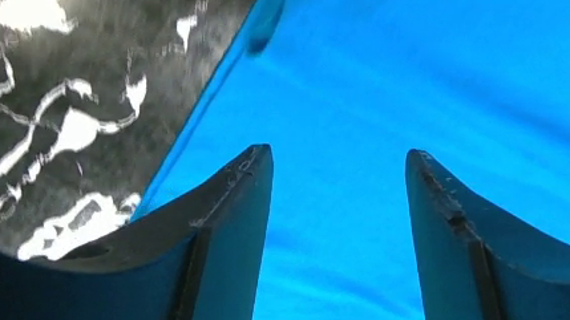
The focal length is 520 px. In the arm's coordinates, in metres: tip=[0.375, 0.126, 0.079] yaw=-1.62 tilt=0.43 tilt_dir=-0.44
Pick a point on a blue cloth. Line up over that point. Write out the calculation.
Blue cloth: pixel (476, 24)
Going straight down, the gripper lands at: (311, 68)
Error right in the picture ≈ 0.067 m
Error up in the picture ≈ 0.016 m
Picture right, in the arm's axes = (cos(yaw), sin(yaw)) = (cos(-1.62), sin(-1.62)) = (-0.049, -0.999)
Picture up, in the arm's axes = (-sin(yaw), cos(yaw)) = (0.999, -0.049)
Move = error right · picture right + error up · picture up = 0.067 · (-0.049, -0.999) + 0.016 · (0.999, -0.049) = (0.013, -0.068) m
Goal = tip + move = (0.375, 0.126) + (0.013, -0.068) = (0.388, 0.058) m
Length of the move = √(0.013² + (-0.068)²) = 0.069 m
Lined up already (within 0.02 m)? 0.069 ≥ 0.02, so no
